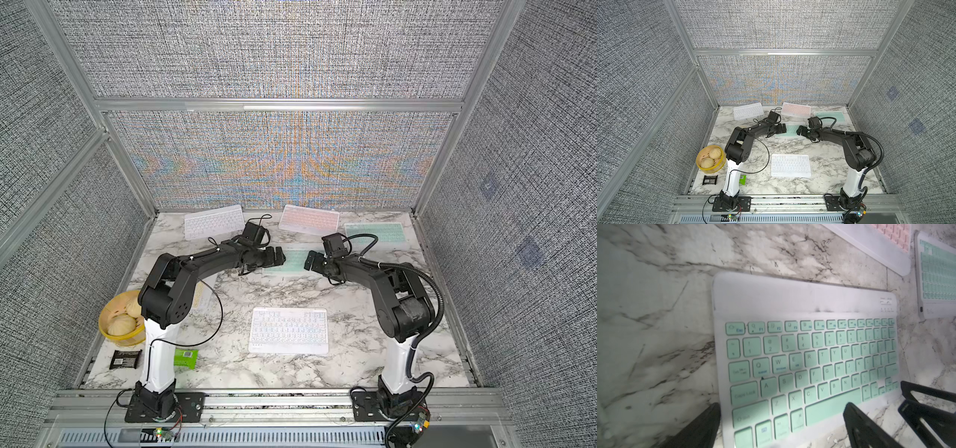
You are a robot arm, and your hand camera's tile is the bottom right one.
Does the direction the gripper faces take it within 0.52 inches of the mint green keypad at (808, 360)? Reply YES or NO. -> NO
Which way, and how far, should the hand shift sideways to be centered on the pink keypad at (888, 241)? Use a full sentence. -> Measured sideways from the fingers, the position of the pink keypad at (888, 241) is 15.7 centimeters right.
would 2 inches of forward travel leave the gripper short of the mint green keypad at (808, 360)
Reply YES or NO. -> NO
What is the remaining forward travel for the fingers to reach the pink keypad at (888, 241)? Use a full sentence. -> Moving straight along its axis, the tool tip reaches the level of the pink keypad at (888, 241) after 16.0 centimeters.
